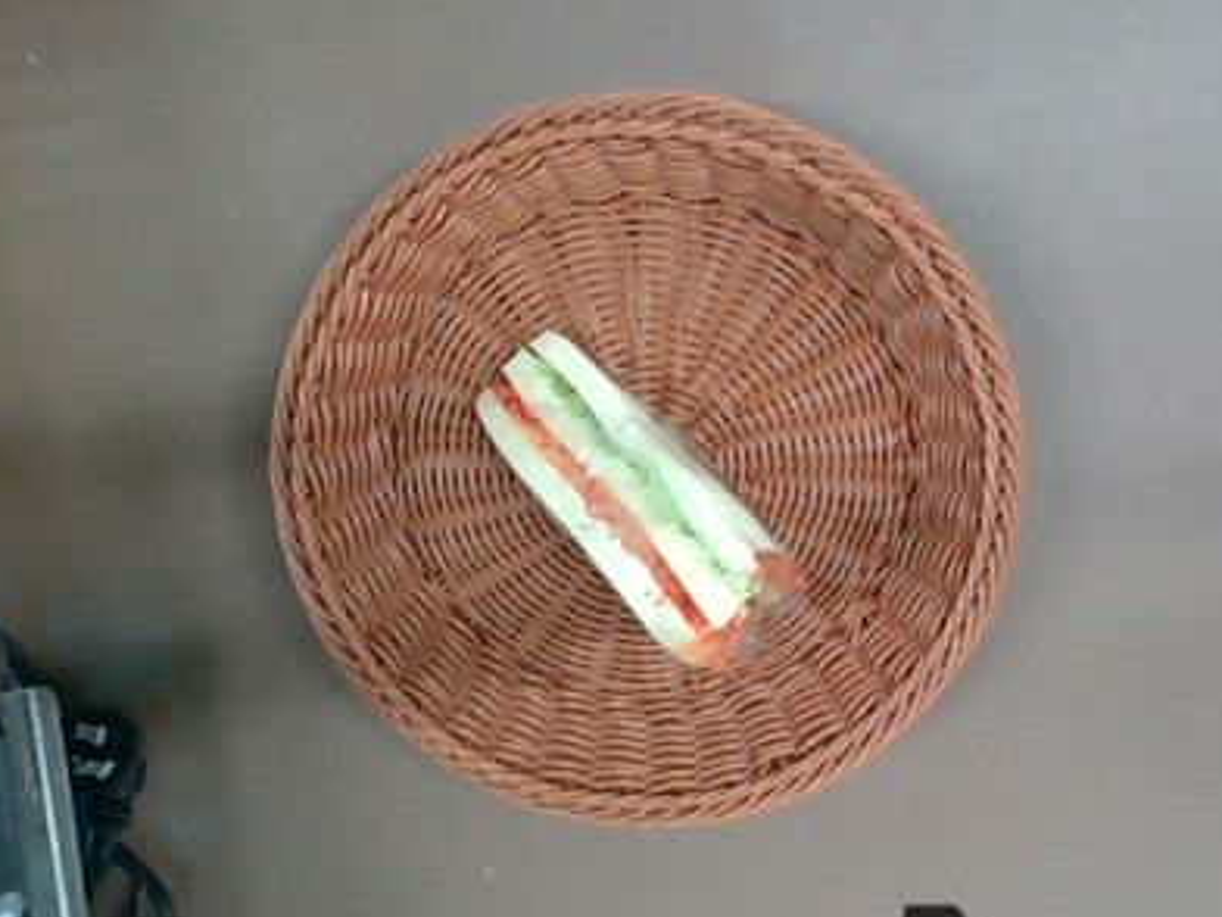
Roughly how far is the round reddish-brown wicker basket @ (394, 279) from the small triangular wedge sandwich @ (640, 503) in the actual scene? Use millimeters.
Straight line: 135 mm.
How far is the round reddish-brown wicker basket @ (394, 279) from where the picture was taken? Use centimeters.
Its depth is about 46.7 cm.
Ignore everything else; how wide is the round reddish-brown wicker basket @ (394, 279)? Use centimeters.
About 29.1 cm, judging by the image.
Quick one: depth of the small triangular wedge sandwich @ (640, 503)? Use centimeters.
The small triangular wedge sandwich @ (640, 503) sits about 43.4 cm away.
